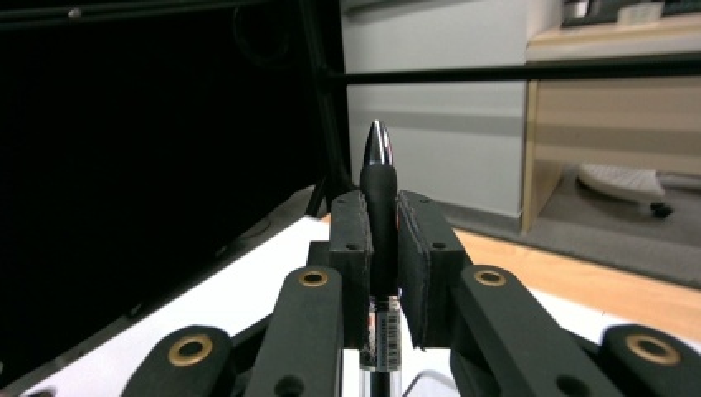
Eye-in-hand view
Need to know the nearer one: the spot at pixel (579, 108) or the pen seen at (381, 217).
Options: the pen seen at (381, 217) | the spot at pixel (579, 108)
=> the pen seen at (381, 217)
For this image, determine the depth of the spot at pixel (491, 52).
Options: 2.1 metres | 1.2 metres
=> 1.2 metres
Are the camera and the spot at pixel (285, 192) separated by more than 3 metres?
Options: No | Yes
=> No
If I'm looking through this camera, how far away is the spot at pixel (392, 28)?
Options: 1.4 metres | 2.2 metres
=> 1.4 metres
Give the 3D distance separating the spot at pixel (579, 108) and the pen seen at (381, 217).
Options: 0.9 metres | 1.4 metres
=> 1.4 metres
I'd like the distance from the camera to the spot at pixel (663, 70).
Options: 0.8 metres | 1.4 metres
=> 0.8 metres
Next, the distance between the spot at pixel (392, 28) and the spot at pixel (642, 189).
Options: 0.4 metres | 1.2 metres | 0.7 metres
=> 1.2 metres
